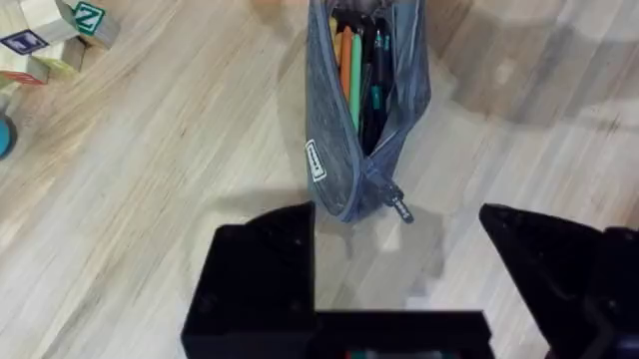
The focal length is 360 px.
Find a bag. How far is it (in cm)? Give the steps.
Location: (351, 184)
Edge pixels: (307, 110), (424, 111)
Span in pixels = √((424 - 307)² + (111 - 110)²) = 117 px
Physical span ≈ 10.0 cm
Distance from the camera = focal length · physical span / span in pixels = 360 · 10.0 / 117 = 30.8 cm
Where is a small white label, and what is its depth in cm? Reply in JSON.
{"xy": [318, 173], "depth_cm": 33.6}
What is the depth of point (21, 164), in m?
0.37
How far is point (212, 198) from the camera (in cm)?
37.2
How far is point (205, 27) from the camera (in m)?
0.40
